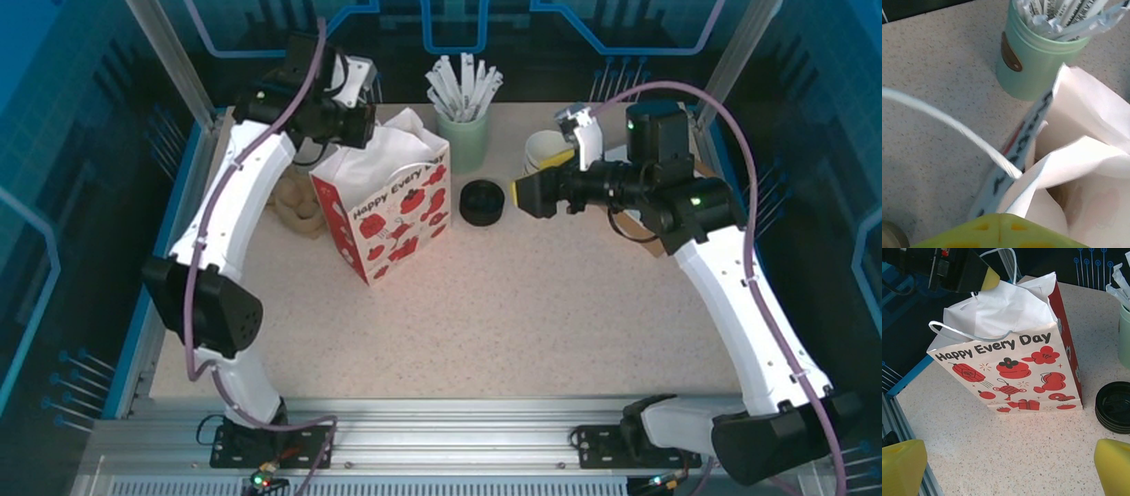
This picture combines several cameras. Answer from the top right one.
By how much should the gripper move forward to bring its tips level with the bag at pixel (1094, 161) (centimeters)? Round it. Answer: 7 cm
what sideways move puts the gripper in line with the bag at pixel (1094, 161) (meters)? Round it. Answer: 0.06 m to the right
